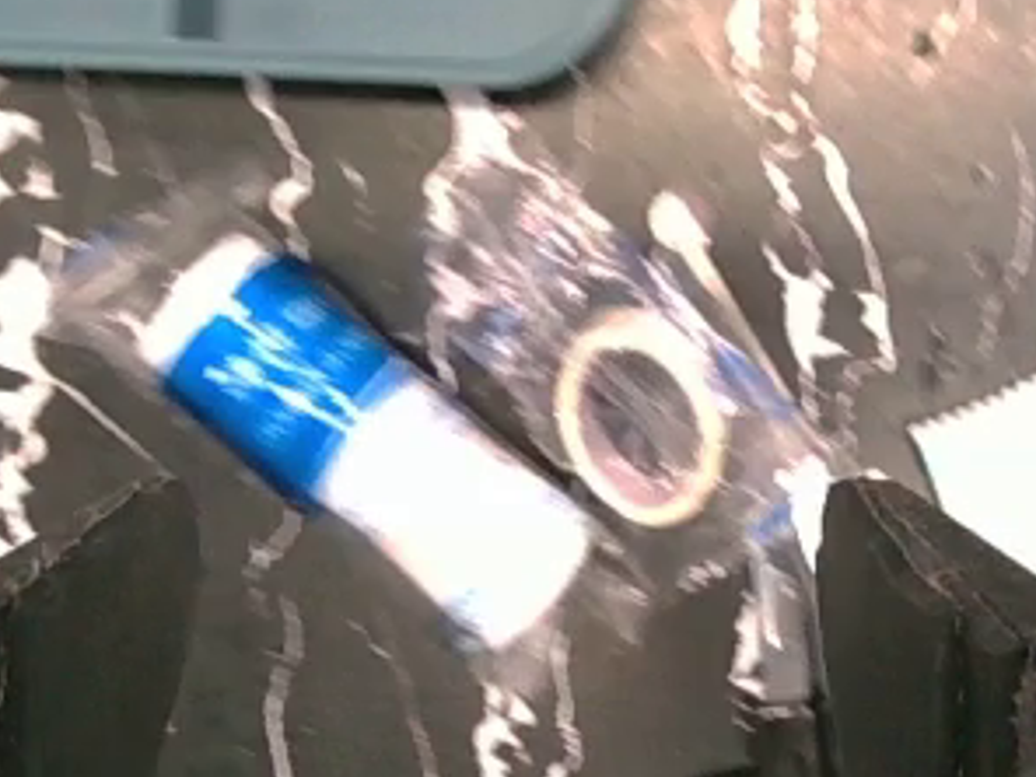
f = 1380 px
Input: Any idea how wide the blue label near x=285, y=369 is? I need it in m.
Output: 0.029 meters
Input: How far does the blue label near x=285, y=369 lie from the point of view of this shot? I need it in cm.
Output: 23.2 centimeters
